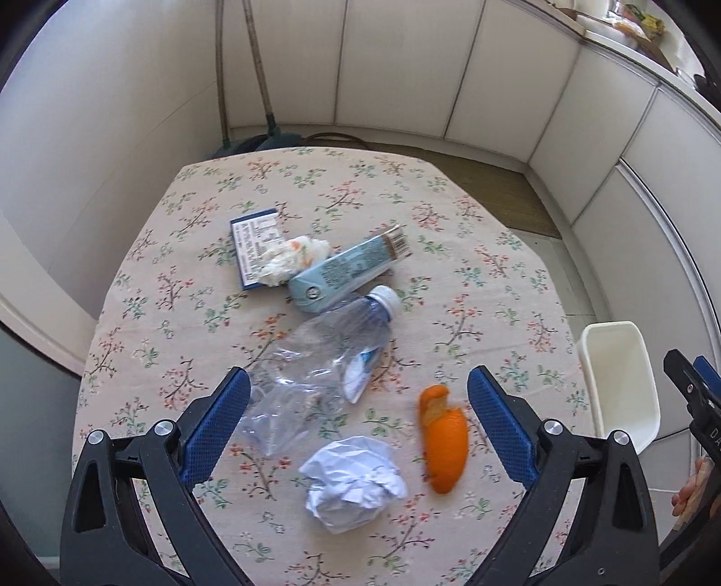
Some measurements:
Looking at point (514, 191) and point (324, 317), the camera sits closer to point (324, 317).
Along the camera's viewing axis, point (290, 86) is 71 centimetres out.
Point (356, 432) lies at roughly 22 centimetres from the camera.
Point (198, 181) is at a depth of 36 centimetres.
